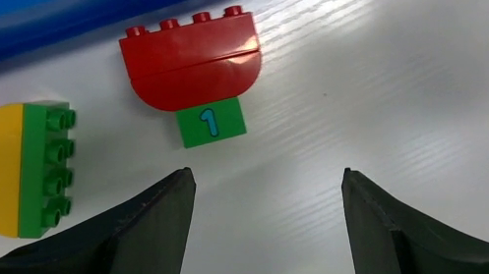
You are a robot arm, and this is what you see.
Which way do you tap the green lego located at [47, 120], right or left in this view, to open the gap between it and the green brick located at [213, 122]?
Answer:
left
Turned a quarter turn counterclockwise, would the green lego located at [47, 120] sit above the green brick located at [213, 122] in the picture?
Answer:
no
